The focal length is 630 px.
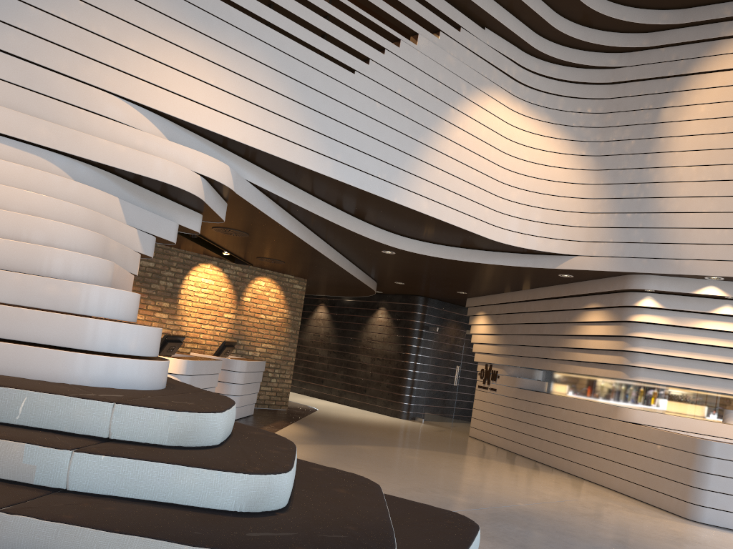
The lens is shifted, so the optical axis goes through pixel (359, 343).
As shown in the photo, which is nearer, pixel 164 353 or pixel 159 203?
pixel 159 203

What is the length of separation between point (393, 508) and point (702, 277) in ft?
17.3

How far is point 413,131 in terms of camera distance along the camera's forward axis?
663 cm

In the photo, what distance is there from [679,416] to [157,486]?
7494mm

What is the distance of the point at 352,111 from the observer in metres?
6.06

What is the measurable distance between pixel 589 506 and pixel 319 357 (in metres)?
9.74

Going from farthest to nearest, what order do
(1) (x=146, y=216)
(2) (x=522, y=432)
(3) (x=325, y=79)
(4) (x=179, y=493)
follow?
1. (2) (x=522, y=432)
2. (3) (x=325, y=79)
3. (1) (x=146, y=216)
4. (4) (x=179, y=493)

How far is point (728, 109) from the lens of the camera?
7054 mm

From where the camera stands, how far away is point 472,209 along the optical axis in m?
7.39

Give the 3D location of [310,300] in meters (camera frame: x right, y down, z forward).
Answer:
(-1.27, -1.10, 16.40)

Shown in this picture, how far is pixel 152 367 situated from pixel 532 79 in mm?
6443

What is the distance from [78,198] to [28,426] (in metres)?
2.12

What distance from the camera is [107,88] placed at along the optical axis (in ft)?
14.9

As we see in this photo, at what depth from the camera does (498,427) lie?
36.6ft

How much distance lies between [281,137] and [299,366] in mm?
11146

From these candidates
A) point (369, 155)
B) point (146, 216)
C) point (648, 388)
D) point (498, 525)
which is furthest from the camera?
point (648, 388)

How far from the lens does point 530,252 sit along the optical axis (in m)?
8.14

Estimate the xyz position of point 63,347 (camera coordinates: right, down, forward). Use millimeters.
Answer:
(-1622, 28, 3461)

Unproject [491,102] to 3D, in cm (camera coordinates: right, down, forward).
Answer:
(156, -284, 744)

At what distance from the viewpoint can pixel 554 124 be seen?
7.93 meters

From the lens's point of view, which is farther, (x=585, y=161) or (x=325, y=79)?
(x=585, y=161)

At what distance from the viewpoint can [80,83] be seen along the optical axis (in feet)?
14.5
